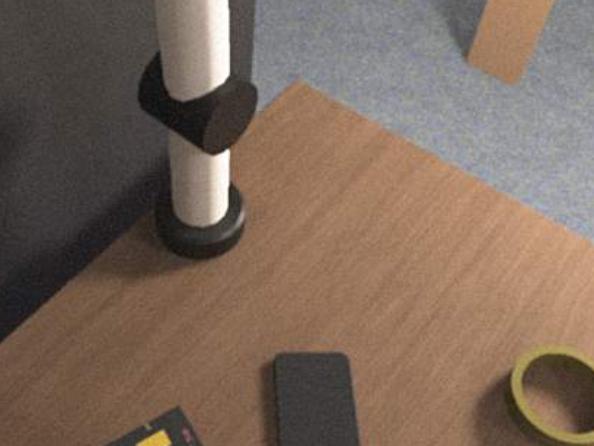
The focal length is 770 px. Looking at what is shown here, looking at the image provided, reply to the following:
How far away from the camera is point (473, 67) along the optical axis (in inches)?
92.09

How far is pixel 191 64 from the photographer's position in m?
0.59

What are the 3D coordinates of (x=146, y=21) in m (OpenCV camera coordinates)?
(-0.152, -0.204, 0.763)

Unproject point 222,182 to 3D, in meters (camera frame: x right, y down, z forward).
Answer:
(-0.072, -0.038, 0.730)

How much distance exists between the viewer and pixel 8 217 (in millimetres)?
741

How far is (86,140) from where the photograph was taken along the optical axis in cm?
78.5

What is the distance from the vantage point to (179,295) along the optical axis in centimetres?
75.7

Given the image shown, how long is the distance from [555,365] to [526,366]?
37mm

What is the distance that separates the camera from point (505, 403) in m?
0.72

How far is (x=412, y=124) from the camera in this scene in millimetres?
2180

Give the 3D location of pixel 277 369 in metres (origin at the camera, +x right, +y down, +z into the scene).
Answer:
(-0.019, 0.135, 0.711)

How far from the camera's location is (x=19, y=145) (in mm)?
698

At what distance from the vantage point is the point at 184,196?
73.2 centimetres
